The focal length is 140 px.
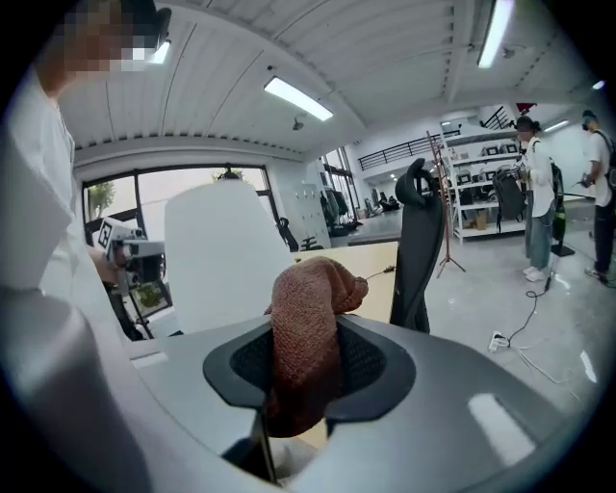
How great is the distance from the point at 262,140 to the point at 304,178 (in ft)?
5.172

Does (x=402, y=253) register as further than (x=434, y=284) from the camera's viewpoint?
No

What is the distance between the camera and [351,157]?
16.052 ft

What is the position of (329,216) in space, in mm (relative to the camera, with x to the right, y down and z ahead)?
(564, -790, 4116)

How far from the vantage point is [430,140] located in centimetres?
113.4

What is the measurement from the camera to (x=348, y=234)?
4.116 meters

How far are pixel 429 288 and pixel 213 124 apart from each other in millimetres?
3722

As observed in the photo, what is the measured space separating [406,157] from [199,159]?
5.721 m

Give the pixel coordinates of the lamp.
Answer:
(298, 98)

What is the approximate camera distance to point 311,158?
12.074 feet

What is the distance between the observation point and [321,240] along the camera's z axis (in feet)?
11.388

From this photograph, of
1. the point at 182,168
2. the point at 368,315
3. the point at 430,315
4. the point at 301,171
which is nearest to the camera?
the point at 368,315

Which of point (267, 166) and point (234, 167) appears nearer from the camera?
point (234, 167)

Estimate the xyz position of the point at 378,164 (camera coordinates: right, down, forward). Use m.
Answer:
(2.413, -2.794, 4.471)

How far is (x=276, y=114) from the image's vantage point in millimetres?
1902

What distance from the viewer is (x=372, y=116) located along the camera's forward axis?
2307mm

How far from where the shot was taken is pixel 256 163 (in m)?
2.957

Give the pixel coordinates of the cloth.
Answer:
(306, 309)

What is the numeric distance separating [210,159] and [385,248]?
10.092 feet
